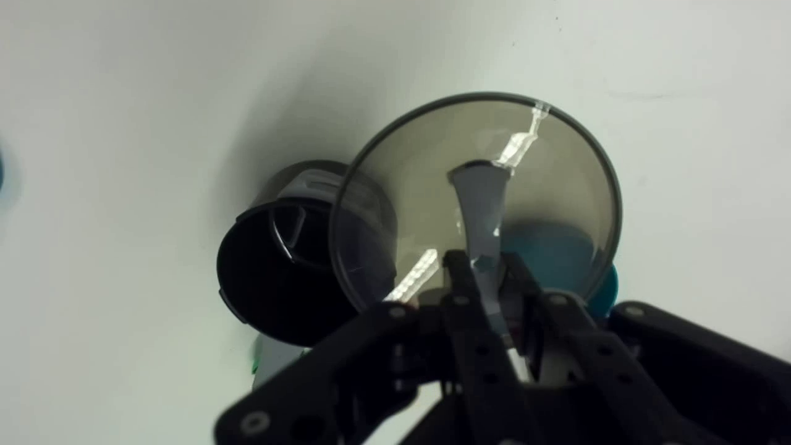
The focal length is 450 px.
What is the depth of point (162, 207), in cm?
36.7
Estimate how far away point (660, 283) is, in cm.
38.3
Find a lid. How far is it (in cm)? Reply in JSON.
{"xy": [487, 167], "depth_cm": 17.4}
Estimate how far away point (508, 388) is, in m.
0.09
